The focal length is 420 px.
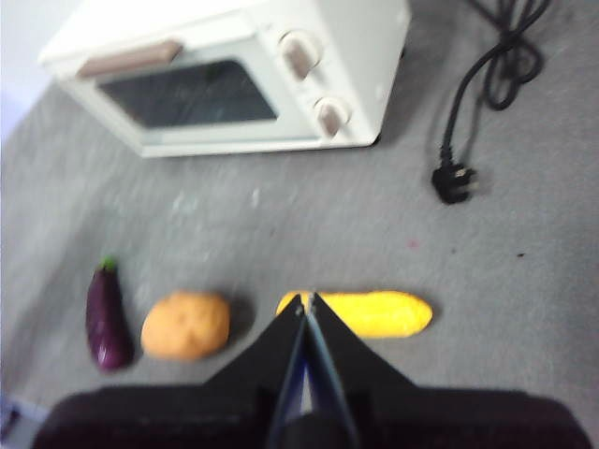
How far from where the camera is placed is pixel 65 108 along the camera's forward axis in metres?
0.875

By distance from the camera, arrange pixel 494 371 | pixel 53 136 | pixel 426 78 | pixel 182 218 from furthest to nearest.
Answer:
pixel 53 136, pixel 182 218, pixel 426 78, pixel 494 371

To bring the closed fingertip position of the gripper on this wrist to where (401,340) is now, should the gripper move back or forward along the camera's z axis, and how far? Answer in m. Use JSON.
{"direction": "forward", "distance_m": 0.218}

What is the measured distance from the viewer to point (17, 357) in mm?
527

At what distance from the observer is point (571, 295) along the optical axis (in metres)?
0.319

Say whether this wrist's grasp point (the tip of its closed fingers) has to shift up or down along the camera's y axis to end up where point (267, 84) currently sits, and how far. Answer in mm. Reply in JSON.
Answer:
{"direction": "up", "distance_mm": 161}

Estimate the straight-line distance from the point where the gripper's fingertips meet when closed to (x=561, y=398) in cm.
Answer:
25.1

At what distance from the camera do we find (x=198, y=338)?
38.2cm

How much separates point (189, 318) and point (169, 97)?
255mm

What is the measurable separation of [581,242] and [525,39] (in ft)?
0.738

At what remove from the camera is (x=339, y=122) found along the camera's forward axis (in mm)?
418

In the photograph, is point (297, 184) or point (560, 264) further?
point (297, 184)

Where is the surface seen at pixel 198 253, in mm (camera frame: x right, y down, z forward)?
(-128, 35, 500)

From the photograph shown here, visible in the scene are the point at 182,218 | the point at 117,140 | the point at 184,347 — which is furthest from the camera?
the point at 117,140

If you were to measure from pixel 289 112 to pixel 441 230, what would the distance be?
19.3cm

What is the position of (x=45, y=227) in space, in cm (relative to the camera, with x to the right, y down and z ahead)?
(-40.7, 0.7, 66.0)

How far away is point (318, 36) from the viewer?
1.120 feet

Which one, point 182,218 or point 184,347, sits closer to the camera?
point 184,347

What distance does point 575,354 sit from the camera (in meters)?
0.299

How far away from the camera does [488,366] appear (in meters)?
0.317

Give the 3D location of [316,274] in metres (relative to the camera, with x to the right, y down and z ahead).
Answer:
(0.010, 0.051, 0.419)

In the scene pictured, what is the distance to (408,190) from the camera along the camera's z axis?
42.9 cm

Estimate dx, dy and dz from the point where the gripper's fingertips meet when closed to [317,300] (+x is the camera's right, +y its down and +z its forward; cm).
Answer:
(0.3, -0.2, -0.6)

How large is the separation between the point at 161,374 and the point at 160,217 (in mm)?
215

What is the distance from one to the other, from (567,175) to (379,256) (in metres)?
0.177

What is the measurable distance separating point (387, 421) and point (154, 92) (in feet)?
1.628
